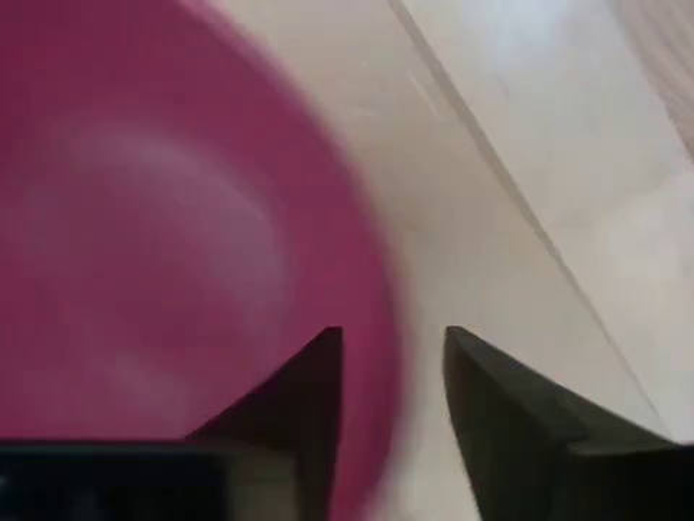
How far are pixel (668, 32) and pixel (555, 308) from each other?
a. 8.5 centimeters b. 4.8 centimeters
a
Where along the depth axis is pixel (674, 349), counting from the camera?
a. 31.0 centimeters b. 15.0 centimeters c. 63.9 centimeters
b
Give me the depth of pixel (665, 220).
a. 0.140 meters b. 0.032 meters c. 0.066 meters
a
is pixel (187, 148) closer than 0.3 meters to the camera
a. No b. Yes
b
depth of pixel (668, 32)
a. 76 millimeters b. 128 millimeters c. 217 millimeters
b
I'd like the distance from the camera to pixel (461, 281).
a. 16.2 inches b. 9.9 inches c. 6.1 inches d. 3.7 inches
c
